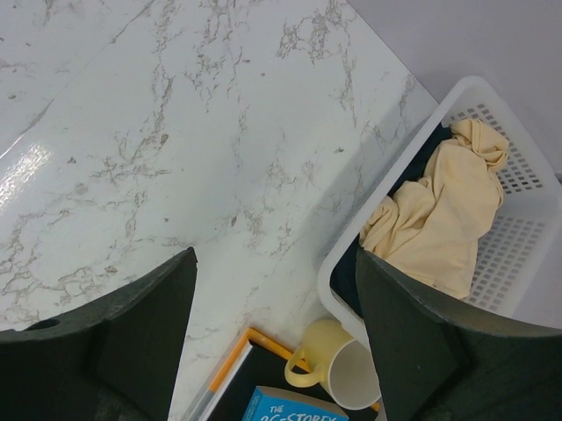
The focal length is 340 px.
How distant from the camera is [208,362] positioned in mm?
423

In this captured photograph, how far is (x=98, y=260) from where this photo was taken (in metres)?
0.383

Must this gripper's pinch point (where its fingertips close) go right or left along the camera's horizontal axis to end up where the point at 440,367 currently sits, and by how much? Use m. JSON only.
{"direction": "right", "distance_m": 0.036}

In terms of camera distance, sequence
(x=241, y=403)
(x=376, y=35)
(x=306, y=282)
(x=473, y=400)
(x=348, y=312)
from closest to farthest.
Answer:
(x=473, y=400)
(x=348, y=312)
(x=241, y=403)
(x=306, y=282)
(x=376, y=35)

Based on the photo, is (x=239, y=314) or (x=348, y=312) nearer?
(x=348, y=312)

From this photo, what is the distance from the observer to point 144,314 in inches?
3.63

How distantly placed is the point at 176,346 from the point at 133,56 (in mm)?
379

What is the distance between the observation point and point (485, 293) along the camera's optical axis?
0.477 metres

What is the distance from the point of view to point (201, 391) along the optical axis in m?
0.421

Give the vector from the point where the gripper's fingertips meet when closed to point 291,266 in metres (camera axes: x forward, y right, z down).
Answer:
(0.308, 0.017, 0.052)

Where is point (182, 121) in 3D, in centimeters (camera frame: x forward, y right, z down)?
(41.2, -11.7, -10.8)

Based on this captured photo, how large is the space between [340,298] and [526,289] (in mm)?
250

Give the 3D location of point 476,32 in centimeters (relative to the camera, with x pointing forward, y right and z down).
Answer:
(40.2, 23.3, -21.1)

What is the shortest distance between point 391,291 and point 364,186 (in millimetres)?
404

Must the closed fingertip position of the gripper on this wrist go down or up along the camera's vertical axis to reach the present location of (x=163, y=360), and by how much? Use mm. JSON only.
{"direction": "down", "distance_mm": 26}

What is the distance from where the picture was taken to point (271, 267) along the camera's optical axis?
449mm

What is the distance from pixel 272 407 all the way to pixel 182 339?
336mm

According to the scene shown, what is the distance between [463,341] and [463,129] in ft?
1.520

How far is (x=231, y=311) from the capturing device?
432mm

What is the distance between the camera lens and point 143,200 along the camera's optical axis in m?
0.398

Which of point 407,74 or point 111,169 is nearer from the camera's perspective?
point 111,169

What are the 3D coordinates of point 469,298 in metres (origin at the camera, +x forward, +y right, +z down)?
(0.486, 0.271, 0.125)

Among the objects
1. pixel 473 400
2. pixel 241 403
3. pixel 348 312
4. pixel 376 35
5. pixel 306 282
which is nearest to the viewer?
pixel 473 400

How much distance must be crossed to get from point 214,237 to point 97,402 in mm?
358

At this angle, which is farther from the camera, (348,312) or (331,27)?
(331,27)

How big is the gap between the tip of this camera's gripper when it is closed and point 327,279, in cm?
21.7

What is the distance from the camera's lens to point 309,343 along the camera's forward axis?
430 millimetres
